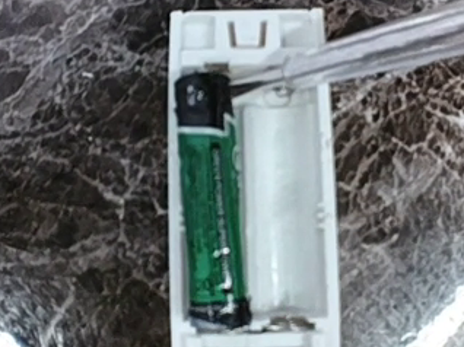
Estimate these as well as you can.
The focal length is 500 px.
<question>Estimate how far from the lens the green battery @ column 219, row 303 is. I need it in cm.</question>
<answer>around 7.5 cm</answer>
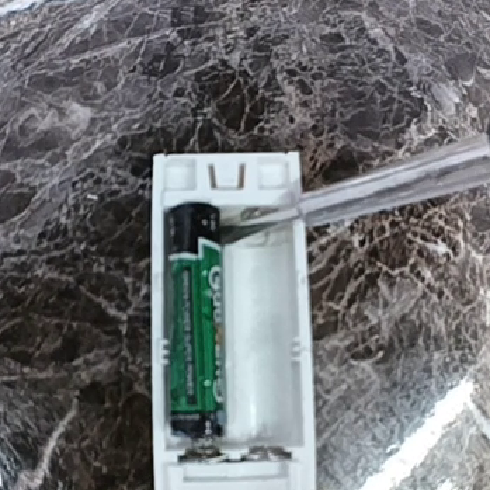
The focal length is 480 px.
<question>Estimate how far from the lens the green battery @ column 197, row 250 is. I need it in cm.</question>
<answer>around 8.4 cm</answer>
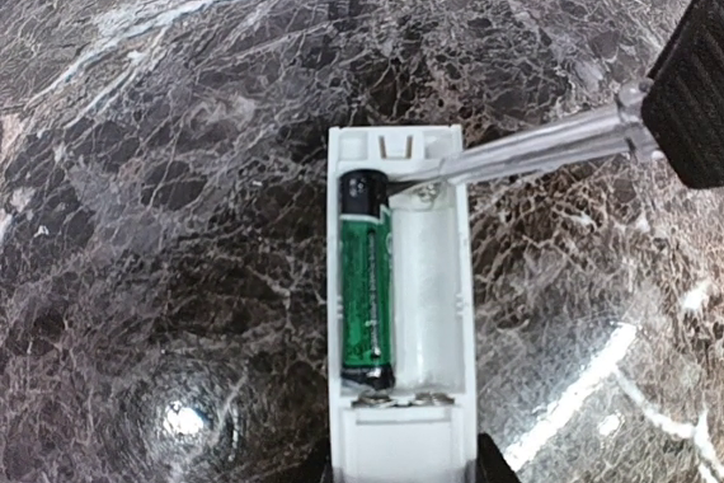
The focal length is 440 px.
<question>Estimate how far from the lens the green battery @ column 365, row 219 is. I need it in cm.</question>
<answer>around 8.4 cm</answer>
